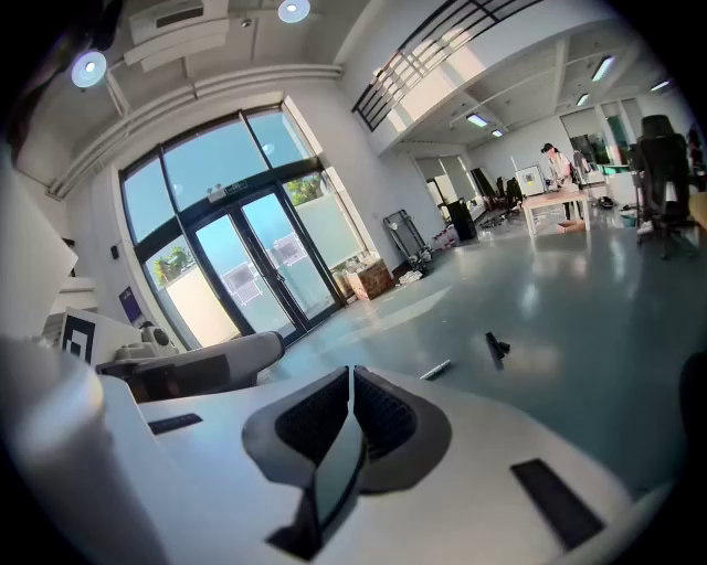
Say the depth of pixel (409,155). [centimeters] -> Its depth is about 340.5 cm.
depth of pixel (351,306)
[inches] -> The camera is 112.3 in from pixel (351,306).
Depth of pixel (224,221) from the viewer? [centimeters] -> It's roughly 204.4 cm from the lens.
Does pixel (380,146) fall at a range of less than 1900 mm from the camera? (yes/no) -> No
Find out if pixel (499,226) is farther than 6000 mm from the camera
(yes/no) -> No
